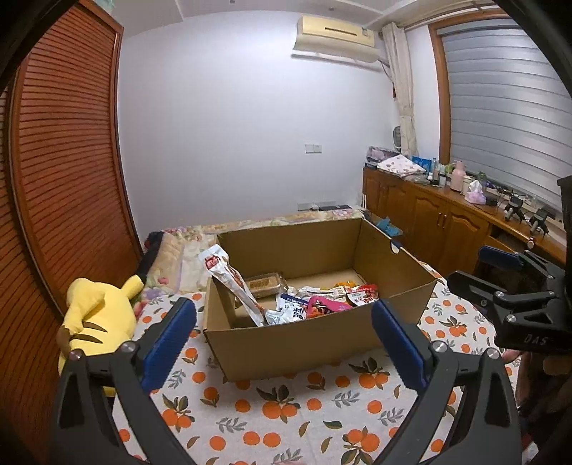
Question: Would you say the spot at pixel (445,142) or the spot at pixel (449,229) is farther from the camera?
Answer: The spot at pixel (445,142).

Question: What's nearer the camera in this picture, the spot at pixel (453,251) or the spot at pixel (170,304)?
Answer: The spot at pixel (170,304).

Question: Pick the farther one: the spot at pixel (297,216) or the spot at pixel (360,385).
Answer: The spot at pixel (297,216).

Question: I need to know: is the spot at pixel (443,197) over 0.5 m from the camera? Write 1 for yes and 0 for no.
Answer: 1

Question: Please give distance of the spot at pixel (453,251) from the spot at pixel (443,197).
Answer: 0.38 m.

